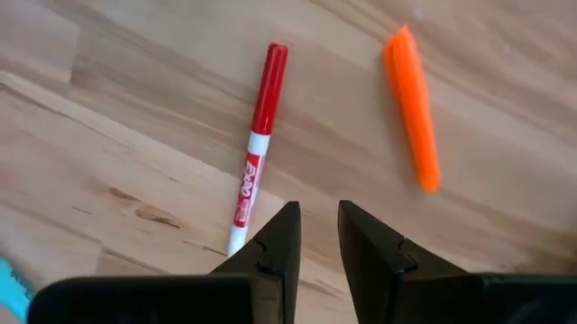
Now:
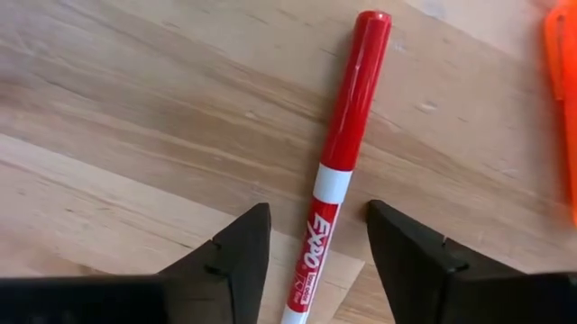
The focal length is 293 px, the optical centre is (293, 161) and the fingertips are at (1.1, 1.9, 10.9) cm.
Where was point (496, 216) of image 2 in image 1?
[365, 172]
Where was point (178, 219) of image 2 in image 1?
[171, 161]
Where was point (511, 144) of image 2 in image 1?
[373, 128]
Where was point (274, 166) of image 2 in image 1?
[224, 131]
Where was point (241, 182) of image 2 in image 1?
[207, 140]
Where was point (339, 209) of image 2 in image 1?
[261, 158]
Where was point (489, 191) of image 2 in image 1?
[362, 155]
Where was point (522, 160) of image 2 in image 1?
[381, 137]
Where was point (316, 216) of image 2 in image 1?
[247, 162]
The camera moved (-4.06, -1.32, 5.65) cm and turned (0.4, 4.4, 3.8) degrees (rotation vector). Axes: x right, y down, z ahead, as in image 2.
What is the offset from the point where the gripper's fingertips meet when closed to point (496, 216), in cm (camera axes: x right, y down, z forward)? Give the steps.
Same point in image 1: (365, 172)
Lens distortion: small
With the camera's turn undone = (365, 172) rotated by (-0.4, -4.4, -3.8) degrees = (342, 170)
Shift in x = 342 - 496 = -154 px
Pixels from centre = 342 - 293 = 49 px
Depth = (focal length * move right - pixels from centre * move ahead) / shift = (293 * (-4.06) - 49 * 5.65) / (-154) = (-1189.58 - 276.85) / (-154) = -1466.43 / (-154) = 9.5 cm
Right of the camera = (x - centre x) * depth / focal length = (496 - 293) * 9.5 / 293 = 6.6 cm
Down from the camera = (y - centre y) * depth / focal length = (216 - 161) * 9.5 / 293 = 1.8 cm
From the fingertips = (right, down, depth) - fingertips = (6.6, 1.8, 9.5) - (1.1, 1.9, 10.9) = (5.5, -0.1, -1.4) cm
Between the fingers? no
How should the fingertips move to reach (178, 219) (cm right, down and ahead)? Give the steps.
Same point in image 1: (171, 161)
Lens distortion: small
With the camera's turn undone = (171, 161) rotated by (-0.4, -4.4, -3.8) degrees = (144, 172)
Shift in y = 172 - 219 = -47 px
Pixels from centre = 172 - 161 = 11 px
Depth = (focal length * move down - pixels from centre * move ahead) / shift = (293 * (-1.32) - 11 * 5.65) / (-47) = (-386.76 - 62.15) / (-47) = -448.91 / (-47) = 9.6 cm
Right of the camera = (x - centre x) * depth / focal length = (178 - 293) * 9.6 / 293 = -3.8 cm
Down from the camera = (y - centre y) * depth / focal length = (219 - 161) * 9.6 / 293 = 1.9 cm
From the fingertips = (right, down, depth) - fingertips = (-3.8, 1.9, 9.6) - (1.1, 1.9, 10.9) = (-4.9, 0.0, -1.3) cm
Between the fingers? maybe
